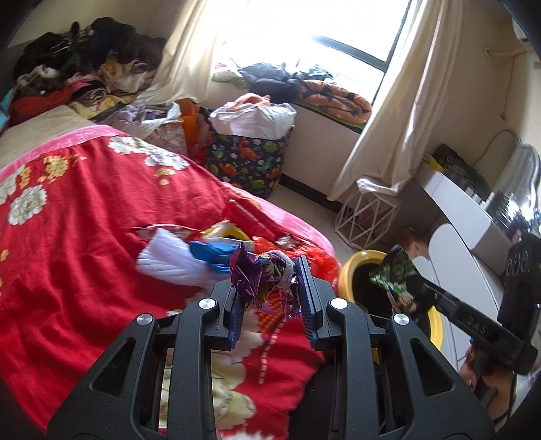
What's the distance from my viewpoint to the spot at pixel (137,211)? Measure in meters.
0.271 meters or so.

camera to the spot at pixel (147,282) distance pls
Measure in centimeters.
About 20.1 centimeters from the camera.

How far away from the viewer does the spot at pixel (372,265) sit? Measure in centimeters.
The spot at pixel (372,265) sits about 39.8 centimeters away.

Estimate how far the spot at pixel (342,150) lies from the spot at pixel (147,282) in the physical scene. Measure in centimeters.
It's about 143.5 centimeters.

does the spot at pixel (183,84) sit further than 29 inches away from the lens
Yes

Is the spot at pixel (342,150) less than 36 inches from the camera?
No

